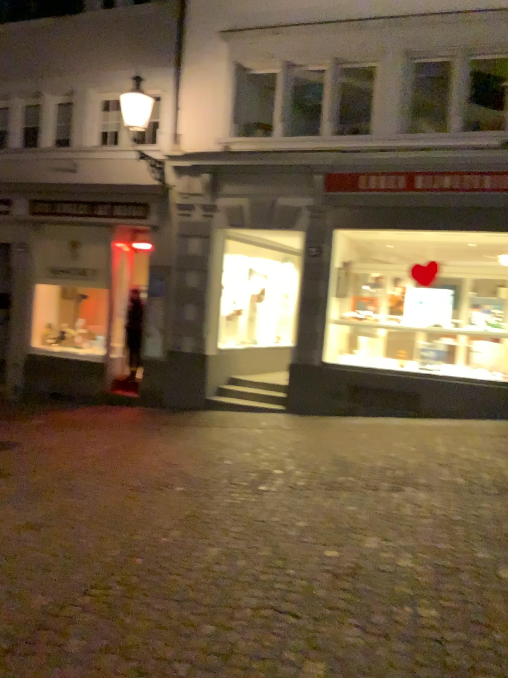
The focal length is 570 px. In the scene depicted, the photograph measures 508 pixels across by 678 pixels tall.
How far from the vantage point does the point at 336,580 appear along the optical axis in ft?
9.88

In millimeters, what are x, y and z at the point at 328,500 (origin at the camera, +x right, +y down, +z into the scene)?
(577, 1296, 4344)

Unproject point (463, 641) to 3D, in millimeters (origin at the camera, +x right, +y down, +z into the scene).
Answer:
(882, 1297, 2375)

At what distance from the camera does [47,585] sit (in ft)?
10.0

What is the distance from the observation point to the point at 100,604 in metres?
2.81

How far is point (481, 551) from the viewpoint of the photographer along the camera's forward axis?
3371 mm

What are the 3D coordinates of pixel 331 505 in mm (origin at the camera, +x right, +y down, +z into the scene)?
(581, 1302, 4230)

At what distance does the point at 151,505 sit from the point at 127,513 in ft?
0.67

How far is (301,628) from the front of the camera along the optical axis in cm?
253

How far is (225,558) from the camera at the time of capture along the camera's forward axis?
3.31m

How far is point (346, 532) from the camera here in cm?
372

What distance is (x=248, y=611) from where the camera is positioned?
2688 millimetres

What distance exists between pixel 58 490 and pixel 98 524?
2.86ft

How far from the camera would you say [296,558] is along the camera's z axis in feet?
10.8
